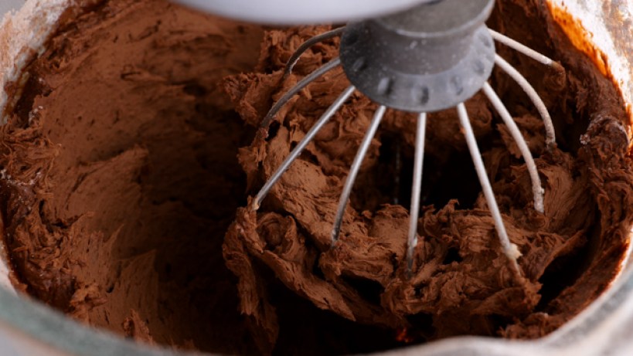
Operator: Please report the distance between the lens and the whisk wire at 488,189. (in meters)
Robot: 0.339
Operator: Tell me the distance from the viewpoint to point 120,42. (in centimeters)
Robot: 43.9
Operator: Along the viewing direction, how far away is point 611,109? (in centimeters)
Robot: 37.9
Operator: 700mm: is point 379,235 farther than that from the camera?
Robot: No
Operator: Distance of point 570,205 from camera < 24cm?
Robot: No
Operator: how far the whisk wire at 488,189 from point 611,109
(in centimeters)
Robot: 7.2
